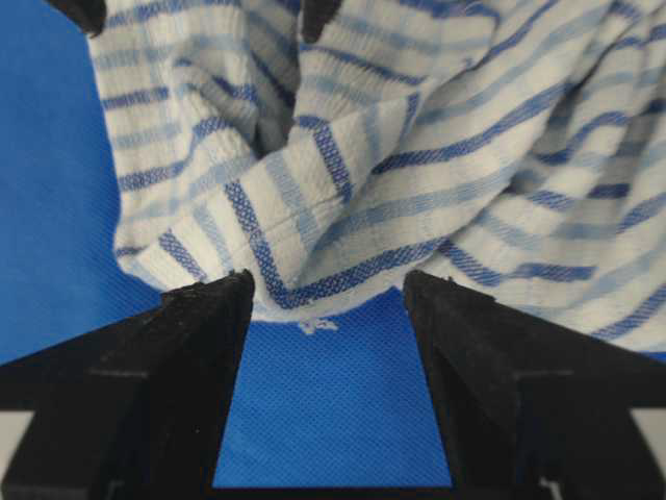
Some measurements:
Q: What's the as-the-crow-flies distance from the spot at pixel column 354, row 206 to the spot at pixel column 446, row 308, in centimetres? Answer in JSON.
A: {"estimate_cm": 8.9}
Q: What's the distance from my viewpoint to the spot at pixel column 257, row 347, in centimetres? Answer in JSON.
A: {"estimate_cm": 21.5}
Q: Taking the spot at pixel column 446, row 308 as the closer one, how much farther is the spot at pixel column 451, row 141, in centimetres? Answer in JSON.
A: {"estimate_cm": 8.8}
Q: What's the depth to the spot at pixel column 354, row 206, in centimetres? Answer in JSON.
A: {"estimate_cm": 20.2}
